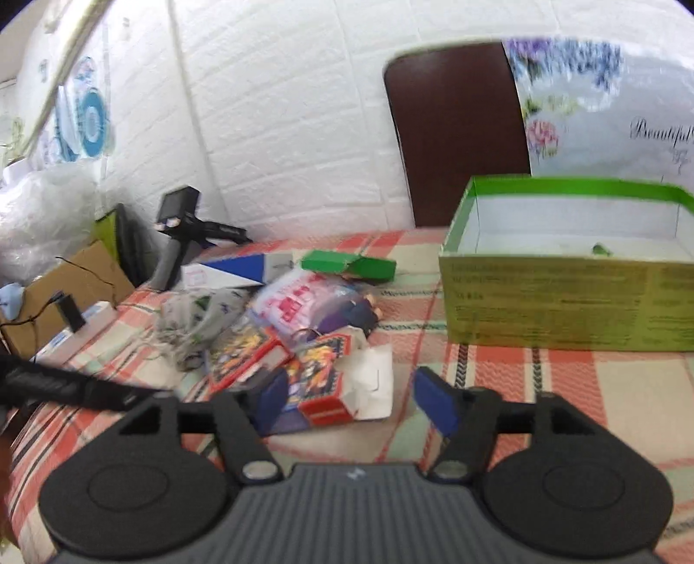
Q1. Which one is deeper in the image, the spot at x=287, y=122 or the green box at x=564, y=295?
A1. The spot at x=287, y=122, it's more distant.

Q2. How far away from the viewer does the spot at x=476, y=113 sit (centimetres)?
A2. Roughly 33.2cm.

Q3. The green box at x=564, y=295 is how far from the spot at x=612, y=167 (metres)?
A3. About 0.291m apart.

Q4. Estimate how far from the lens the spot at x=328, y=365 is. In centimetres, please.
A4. Its depth is about 18.5cm.

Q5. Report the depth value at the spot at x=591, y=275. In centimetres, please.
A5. 14.5cm.

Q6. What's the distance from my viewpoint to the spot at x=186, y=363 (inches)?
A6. About 9.9in from the camera.

